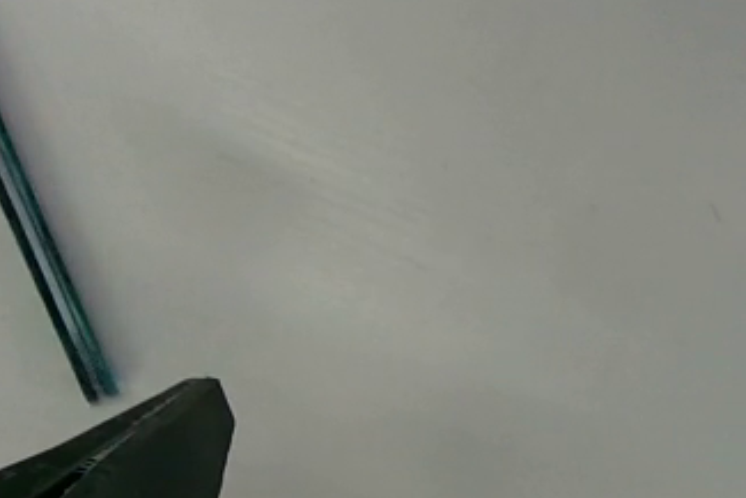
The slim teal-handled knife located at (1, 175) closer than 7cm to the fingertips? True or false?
False.
